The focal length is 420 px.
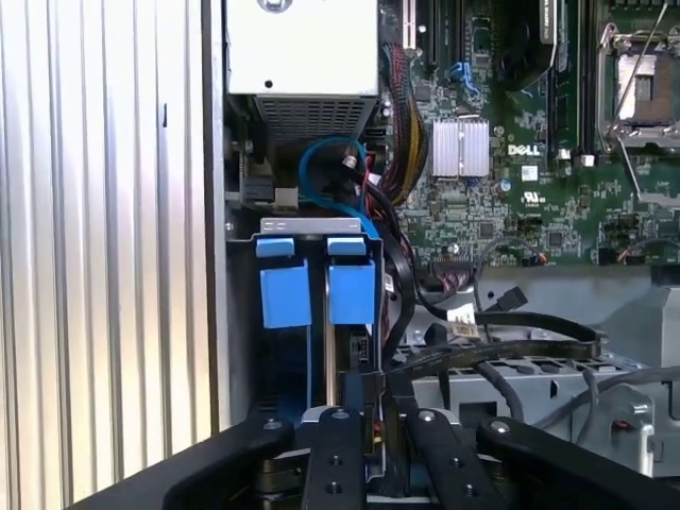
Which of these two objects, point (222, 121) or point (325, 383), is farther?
point (325, 383)

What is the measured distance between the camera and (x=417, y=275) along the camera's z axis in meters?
0.33

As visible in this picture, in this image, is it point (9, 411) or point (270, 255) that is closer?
point (270, 255)

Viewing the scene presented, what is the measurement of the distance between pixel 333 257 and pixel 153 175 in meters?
0.21

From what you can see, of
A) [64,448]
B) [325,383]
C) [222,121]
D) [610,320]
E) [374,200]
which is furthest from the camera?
[64,448]

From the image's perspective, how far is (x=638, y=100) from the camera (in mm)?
332

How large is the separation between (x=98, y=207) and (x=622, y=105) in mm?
418

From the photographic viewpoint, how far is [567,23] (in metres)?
0.31

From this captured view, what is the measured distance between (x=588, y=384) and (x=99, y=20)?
42.0 centimetres

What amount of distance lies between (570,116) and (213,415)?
1.017 ft

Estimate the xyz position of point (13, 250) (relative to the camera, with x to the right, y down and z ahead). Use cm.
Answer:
(-25.2, -0.7, 31.9)

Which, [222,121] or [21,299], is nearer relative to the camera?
[222,121]

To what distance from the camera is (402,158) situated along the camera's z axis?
0.831 ft

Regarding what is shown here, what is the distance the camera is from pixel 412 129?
24.6 cm

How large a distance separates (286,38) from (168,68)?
0.659 ft

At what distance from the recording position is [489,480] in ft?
0.27

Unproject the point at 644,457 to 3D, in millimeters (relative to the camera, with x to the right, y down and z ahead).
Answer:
(146, 95, 199)

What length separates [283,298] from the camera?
0.606ft

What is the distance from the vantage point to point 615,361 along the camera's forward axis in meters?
0.28

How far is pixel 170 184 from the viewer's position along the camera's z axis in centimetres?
32.9

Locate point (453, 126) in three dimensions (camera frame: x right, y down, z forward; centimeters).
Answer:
(8.5, -10.0, 31.7)

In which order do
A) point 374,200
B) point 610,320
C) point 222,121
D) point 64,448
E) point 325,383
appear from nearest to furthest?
point 222,121 → point 325,383 → point 374,200 → point 610,320 → point 64,448

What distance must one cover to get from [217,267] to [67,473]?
0.28 m
